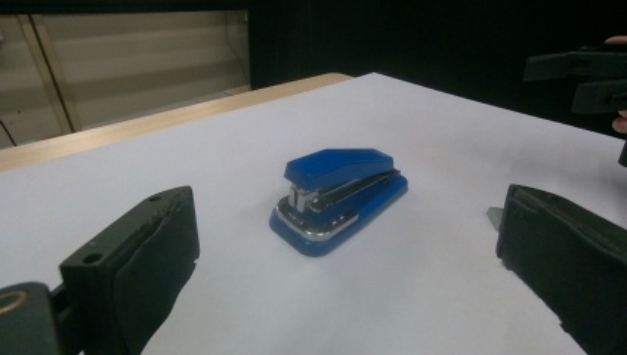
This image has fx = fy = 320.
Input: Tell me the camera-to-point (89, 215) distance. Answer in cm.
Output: 24.2 centimetres
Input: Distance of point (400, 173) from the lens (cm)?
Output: 29.9 centimetres
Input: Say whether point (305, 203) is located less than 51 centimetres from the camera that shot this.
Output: yes
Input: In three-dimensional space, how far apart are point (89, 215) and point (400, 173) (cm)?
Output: 26.0 centimetres
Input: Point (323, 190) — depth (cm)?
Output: 23.6 centimetres
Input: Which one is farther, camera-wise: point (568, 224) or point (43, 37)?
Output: point (43, 37)
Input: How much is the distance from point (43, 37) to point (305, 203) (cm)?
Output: 135.4 centimetres
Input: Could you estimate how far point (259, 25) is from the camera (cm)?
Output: 147.8 centimetres
